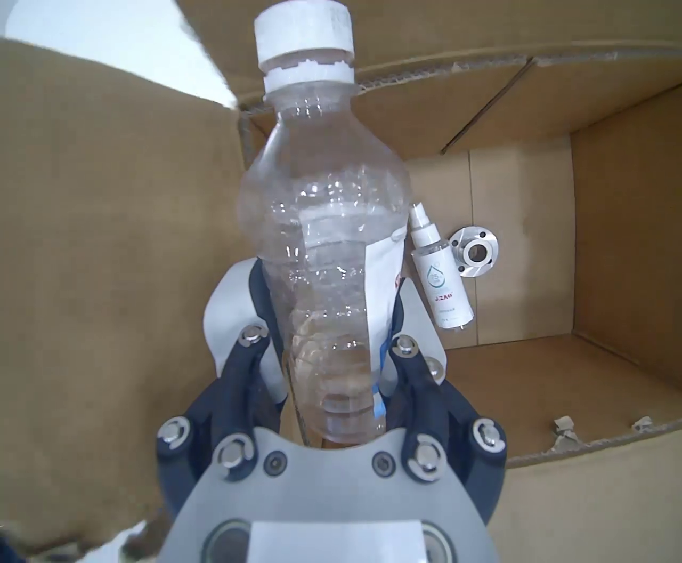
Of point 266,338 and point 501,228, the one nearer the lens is point 266,338.
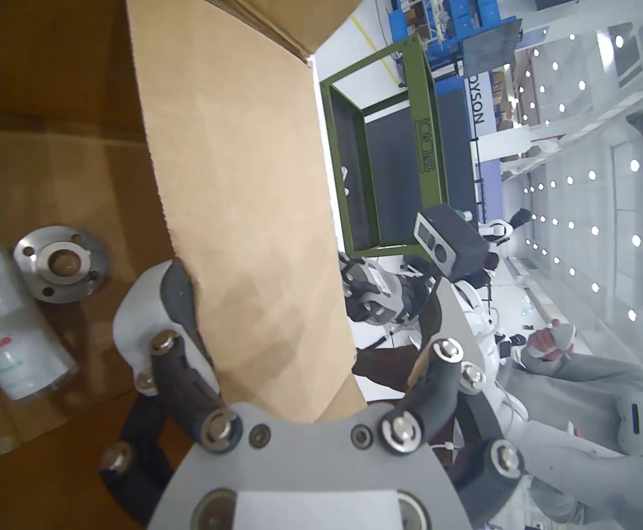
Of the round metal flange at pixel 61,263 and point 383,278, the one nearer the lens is the round metal flange at pixel 61,263.
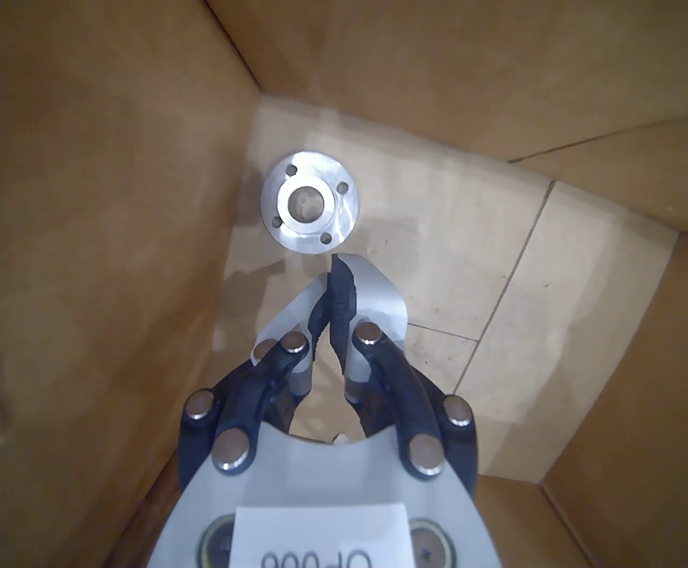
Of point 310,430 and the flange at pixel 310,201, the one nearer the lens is the flange at pixel 310,201.
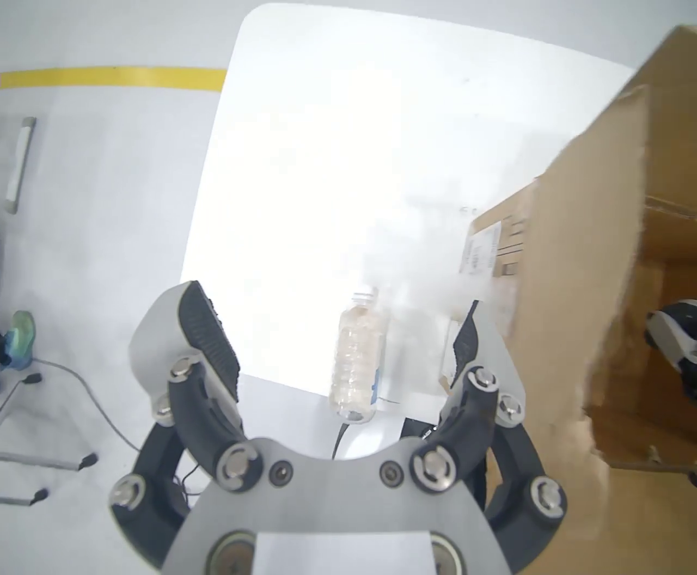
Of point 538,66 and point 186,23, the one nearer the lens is point 538,66.
